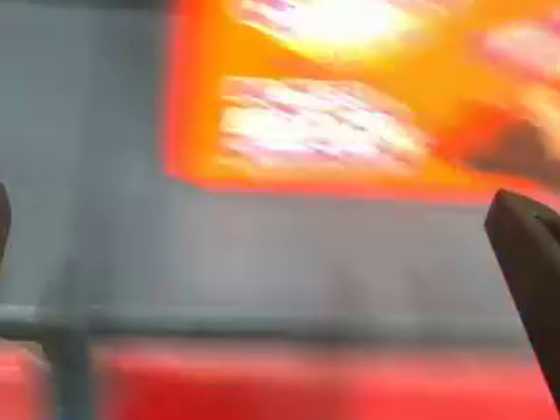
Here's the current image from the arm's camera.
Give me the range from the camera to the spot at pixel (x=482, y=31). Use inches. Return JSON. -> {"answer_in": 6.4}
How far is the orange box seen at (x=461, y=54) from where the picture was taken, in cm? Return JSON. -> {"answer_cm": 16.6}
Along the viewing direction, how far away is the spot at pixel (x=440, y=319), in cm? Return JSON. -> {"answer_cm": 18.7}
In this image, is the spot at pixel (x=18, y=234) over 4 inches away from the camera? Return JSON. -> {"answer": true}
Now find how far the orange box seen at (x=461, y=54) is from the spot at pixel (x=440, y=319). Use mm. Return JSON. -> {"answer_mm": 74}
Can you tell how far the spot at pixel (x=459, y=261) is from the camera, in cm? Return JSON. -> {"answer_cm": 19.9}
